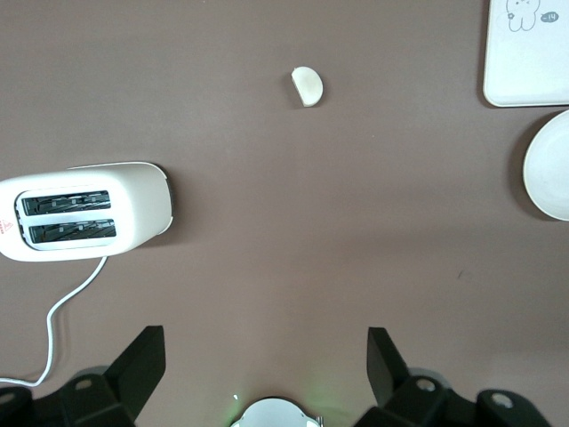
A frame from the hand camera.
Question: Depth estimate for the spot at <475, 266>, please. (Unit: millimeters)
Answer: 653 millimeters.

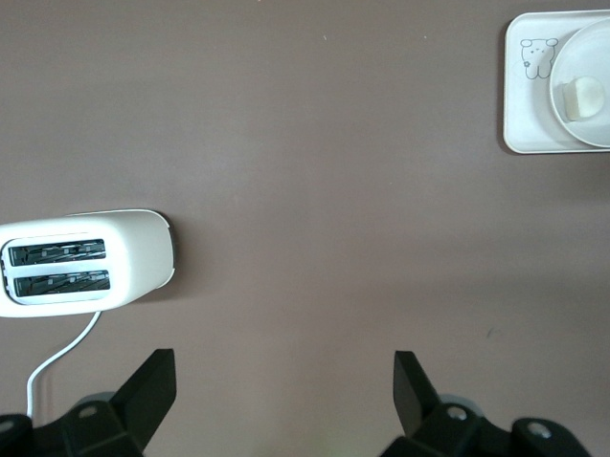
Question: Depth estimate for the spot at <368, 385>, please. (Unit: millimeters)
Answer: 647 millimeters.

